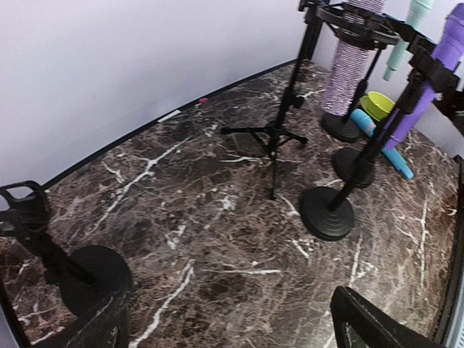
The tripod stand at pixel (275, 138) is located 38.3 cm from the end effector's fingertips.
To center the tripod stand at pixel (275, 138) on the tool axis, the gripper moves 8.6 cm right and 3.3 cm down.
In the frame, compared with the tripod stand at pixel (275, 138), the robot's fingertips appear lower.
